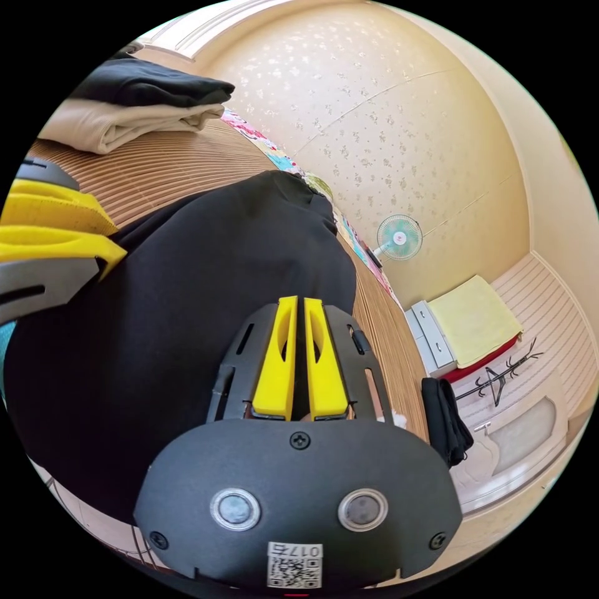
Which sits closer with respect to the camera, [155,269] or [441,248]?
[155,269]

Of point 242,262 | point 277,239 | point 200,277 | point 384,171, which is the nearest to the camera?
point 200,277

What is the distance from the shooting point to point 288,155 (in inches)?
51.03

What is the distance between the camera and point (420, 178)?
4.273 ft

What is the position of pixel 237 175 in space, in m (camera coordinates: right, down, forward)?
(-0.133, -0.285, 0.292)

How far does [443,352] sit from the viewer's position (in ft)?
6.261

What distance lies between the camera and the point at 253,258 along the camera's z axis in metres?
0.169

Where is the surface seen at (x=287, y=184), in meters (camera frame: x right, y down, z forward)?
(-0.037, -0.367, 0.435)

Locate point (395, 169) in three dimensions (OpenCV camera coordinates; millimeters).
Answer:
(993, -1448, 1290)

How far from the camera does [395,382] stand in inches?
14.59

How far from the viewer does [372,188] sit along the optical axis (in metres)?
1.474

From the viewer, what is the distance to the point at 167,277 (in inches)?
3.46

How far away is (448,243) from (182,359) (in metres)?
2.929

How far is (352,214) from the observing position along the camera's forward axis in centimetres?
169.2

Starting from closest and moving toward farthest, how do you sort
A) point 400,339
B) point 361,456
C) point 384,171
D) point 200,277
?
point 361,456
point 200,277
point 400,339
point 384,171

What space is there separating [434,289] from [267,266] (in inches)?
128.90

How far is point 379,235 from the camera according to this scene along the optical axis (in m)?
1.623

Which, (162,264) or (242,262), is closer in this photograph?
(162,264)

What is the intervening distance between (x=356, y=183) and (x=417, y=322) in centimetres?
235.1

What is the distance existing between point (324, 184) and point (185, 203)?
1.547m

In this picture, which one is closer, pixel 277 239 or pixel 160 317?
pixel 160 317

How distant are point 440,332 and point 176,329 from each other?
9.915 feet

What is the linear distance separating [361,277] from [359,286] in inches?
5.55
